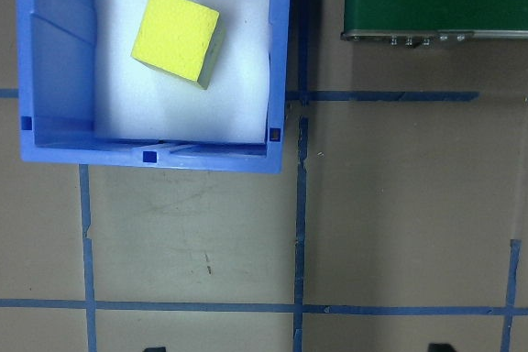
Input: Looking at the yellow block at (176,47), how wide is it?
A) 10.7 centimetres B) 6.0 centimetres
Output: B
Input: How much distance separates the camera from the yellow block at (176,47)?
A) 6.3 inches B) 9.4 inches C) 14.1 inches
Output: C
